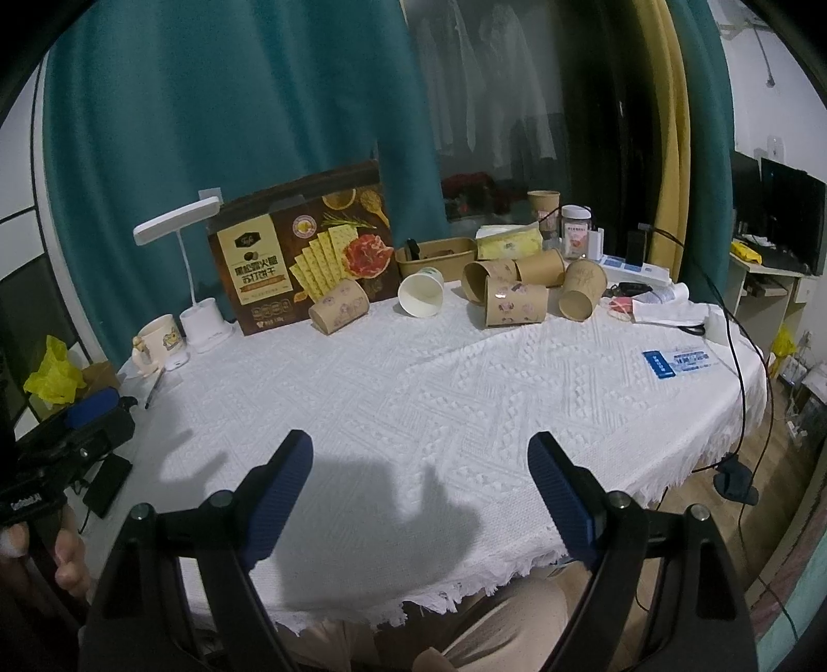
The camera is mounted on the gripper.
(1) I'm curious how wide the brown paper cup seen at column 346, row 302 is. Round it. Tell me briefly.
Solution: About 6 centimetres, judging by the image.
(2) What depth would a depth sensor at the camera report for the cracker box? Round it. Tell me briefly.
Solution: The camera is 51 centimetres from the cracker box.
